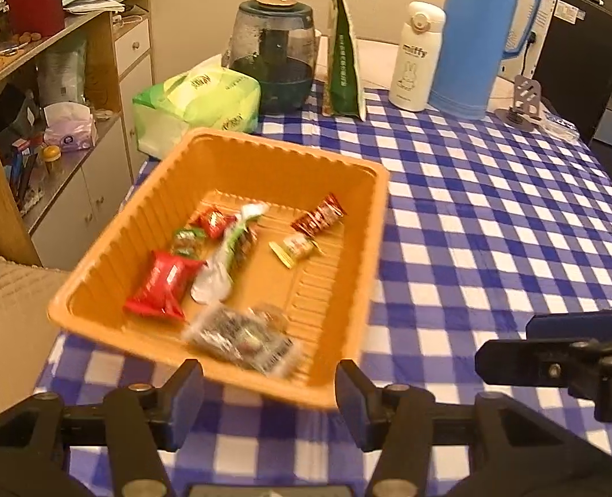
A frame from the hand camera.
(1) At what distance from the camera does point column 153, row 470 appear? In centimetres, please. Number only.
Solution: 6.2
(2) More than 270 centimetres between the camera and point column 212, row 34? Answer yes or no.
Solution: No.
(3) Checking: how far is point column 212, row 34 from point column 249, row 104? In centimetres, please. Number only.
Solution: 99.2
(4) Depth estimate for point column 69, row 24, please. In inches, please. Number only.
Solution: 31.5
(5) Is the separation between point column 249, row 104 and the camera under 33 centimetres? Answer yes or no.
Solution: No.
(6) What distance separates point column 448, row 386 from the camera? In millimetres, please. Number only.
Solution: 329
